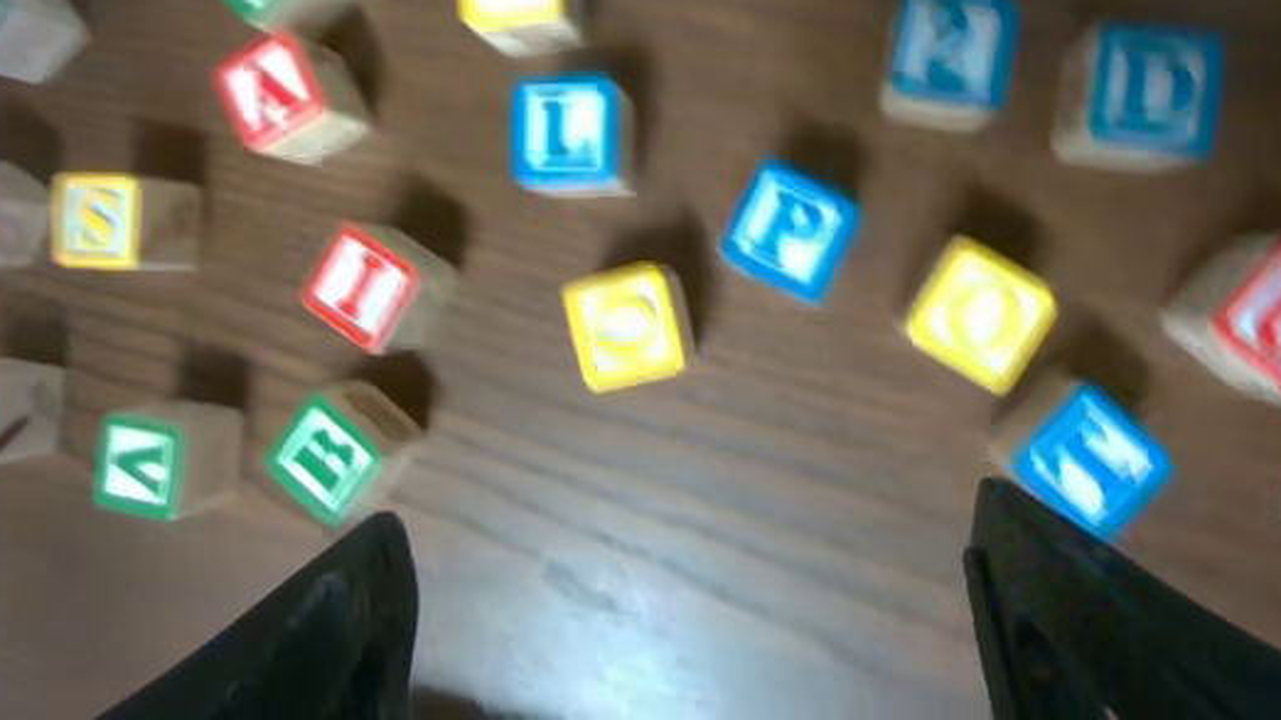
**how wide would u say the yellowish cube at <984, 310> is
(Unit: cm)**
Best guess: 3.2 cm.

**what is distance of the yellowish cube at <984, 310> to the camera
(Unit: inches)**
Around 8.4 in.

